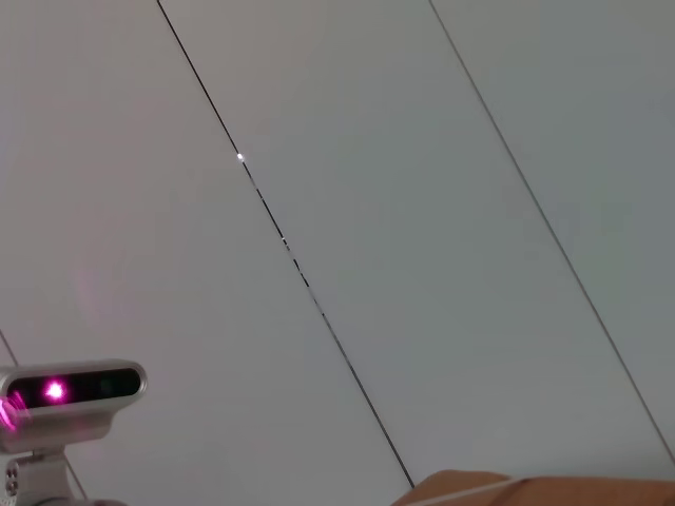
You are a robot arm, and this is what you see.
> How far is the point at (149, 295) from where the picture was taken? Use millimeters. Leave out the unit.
650
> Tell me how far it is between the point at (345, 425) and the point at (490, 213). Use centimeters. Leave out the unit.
26.2
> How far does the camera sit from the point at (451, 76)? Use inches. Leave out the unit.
24.5
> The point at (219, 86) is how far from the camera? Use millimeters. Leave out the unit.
635
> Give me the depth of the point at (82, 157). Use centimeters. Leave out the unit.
63.9
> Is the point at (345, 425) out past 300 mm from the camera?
yes
